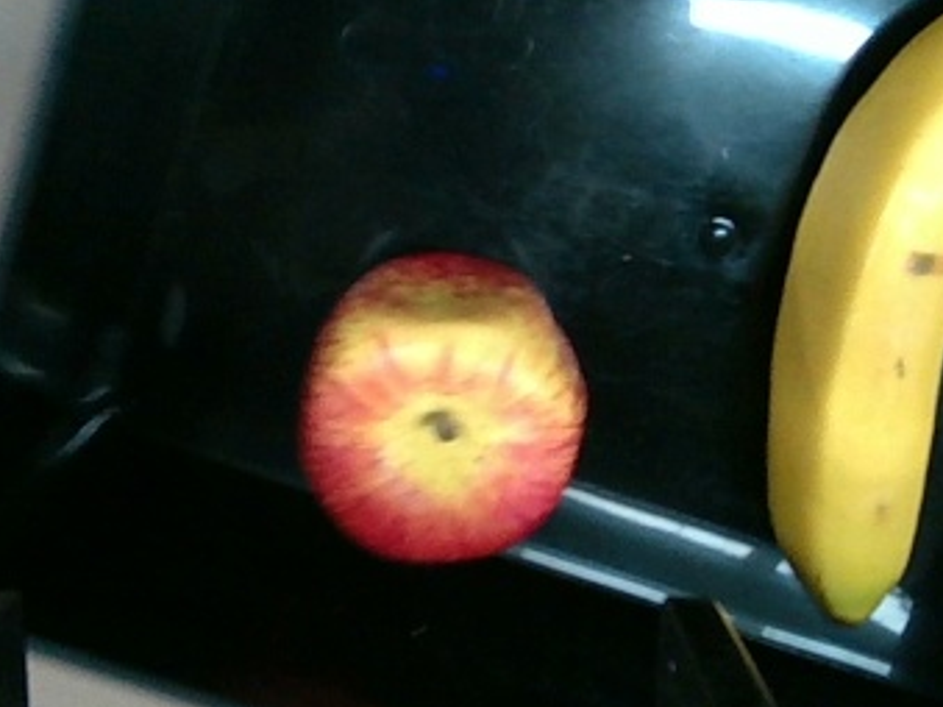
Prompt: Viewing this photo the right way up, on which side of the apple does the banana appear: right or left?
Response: Right.

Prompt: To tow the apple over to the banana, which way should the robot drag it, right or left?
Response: Right.

